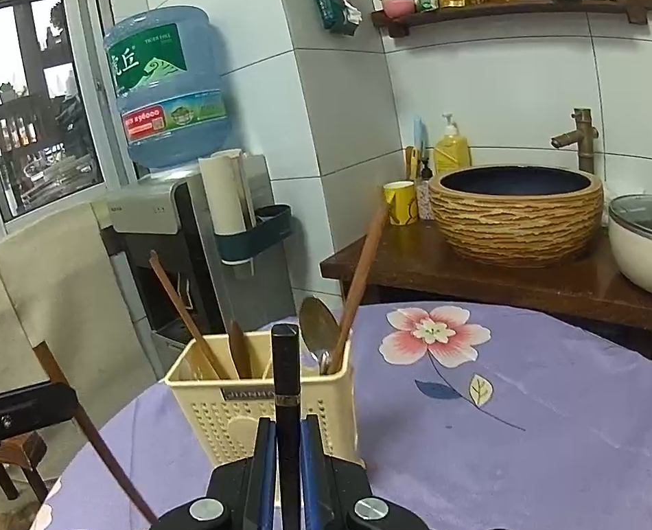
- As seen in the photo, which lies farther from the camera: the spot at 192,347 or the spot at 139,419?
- The spot at 139,419 is more distant.
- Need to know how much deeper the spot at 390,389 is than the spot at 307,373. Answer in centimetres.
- Close to 13.4 cm.
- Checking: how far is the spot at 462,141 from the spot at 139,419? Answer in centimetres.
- That's roughly 99.5 cm.
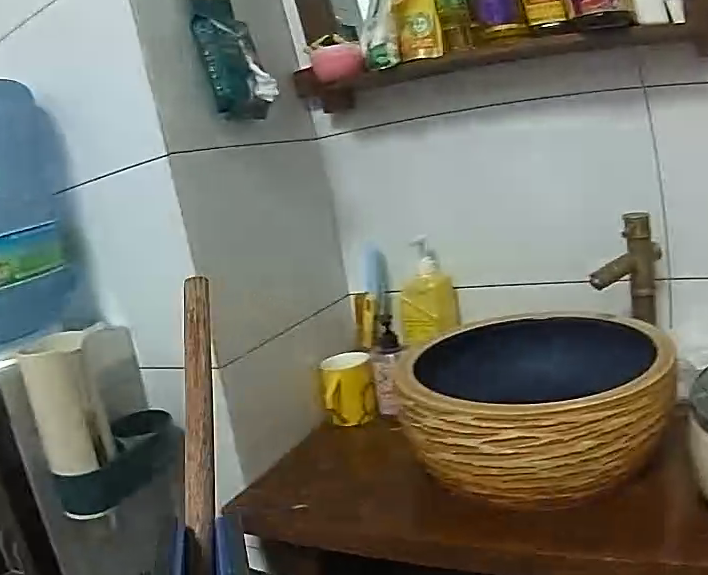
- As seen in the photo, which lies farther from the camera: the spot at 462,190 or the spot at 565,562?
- The spot at 462,190 is more distant.
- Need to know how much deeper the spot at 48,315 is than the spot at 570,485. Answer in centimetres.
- Close to 17.5 cm.
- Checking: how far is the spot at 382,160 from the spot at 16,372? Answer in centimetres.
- That's roughly 69.9 cm.
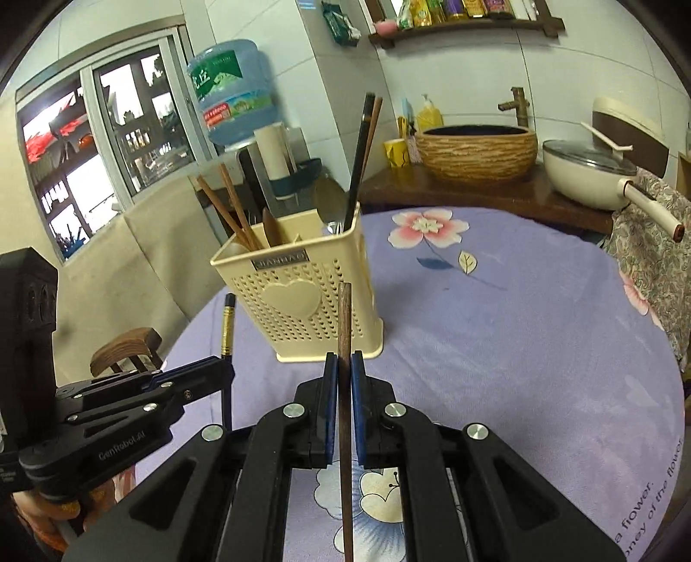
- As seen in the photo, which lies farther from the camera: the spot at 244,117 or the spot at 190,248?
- The spot at 190,248 is more distant.
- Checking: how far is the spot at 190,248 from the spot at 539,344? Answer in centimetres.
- That's roughly 109.7 cm.
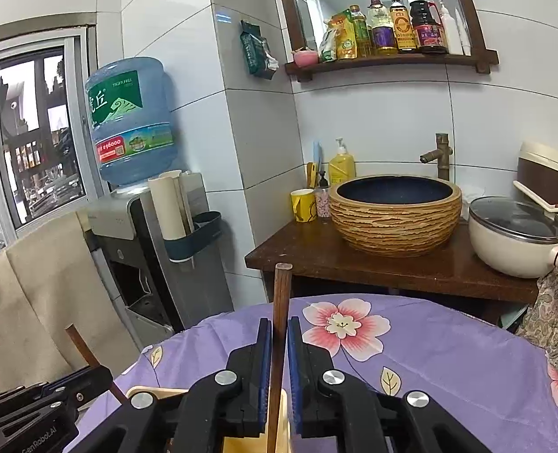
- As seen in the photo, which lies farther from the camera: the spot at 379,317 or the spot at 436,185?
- The spot at 436,185 is more distant.
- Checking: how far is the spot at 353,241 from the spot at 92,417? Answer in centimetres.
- That's roughly 68.7 cm.
